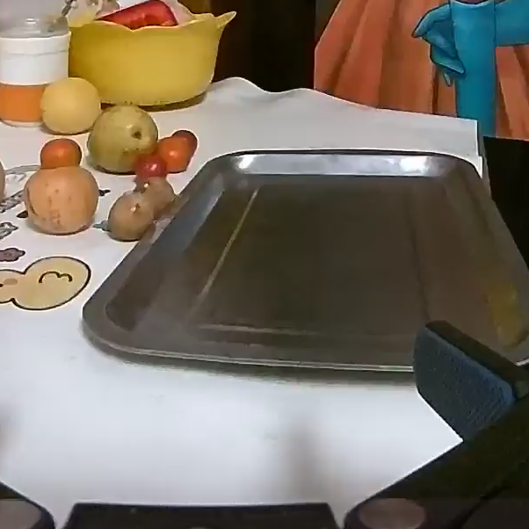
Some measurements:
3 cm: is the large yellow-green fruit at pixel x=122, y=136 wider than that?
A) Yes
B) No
A)
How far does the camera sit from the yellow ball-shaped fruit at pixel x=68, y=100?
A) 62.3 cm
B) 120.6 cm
A)
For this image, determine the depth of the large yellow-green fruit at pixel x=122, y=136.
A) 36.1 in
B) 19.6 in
B)
